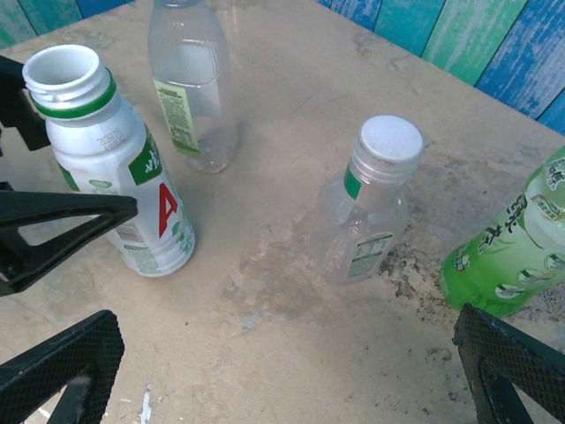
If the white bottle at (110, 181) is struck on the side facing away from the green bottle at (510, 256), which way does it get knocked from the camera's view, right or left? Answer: right
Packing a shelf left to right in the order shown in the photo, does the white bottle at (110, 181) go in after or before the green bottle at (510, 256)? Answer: before
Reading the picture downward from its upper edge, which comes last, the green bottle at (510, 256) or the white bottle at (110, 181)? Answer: the green bottle
